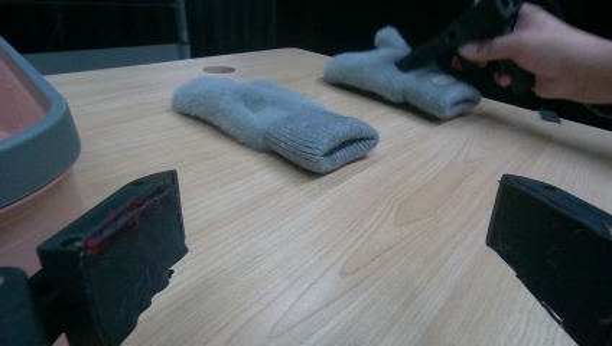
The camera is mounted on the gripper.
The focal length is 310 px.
How far into the scene is the spot at pixel <505, 235>, counting from the camera? I need it in millimeters. Digits only.
Answer:
86
How far into the scene is the spot at pixel <318, 172>, counting from the camera? I need it in millimeters. Digits only.
Answer:
255
How far into the scene is the spot at pixel <458, 180>, counting from the camera? I need it in millimeters. Digits only.
Answer:
261
How far into the scene is the spot at pixel <257, 147>, counting from the camera? I need it in millimeters. Digits only.
Answer:
276
